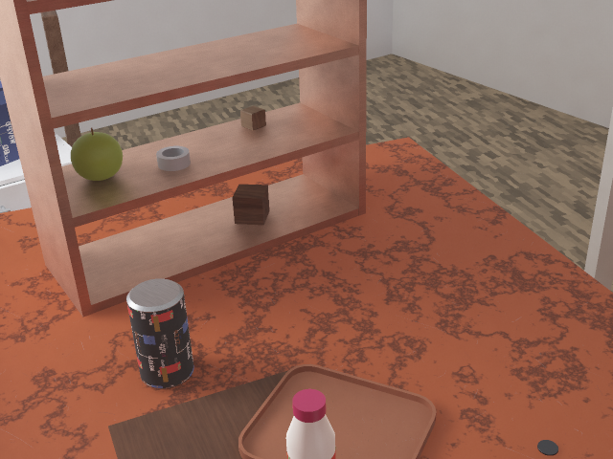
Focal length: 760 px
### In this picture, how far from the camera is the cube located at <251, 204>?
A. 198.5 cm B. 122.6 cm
B

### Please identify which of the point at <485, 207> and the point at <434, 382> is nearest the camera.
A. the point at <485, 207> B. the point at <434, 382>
B

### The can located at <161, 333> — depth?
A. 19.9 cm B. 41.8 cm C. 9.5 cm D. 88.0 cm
D

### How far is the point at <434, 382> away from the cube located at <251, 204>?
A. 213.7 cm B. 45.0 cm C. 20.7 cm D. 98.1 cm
B

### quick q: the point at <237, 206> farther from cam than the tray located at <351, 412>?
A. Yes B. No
A

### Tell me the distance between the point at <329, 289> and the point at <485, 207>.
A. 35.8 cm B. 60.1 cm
A

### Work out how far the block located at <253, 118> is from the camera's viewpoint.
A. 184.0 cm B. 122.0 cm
B

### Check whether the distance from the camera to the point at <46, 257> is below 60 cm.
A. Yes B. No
B

